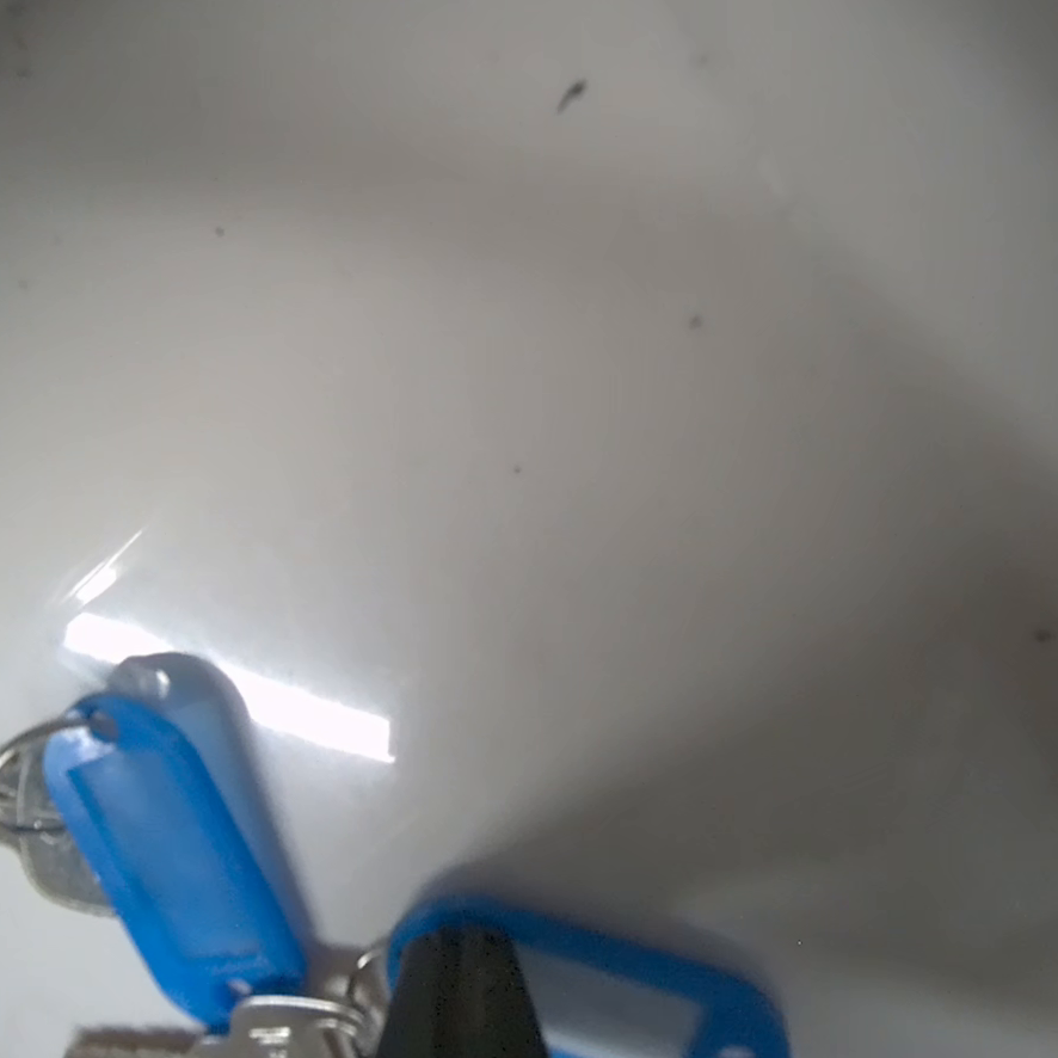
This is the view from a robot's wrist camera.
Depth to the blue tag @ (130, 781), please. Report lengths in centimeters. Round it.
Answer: around 10 cm
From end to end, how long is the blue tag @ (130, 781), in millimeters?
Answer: around 42 mm
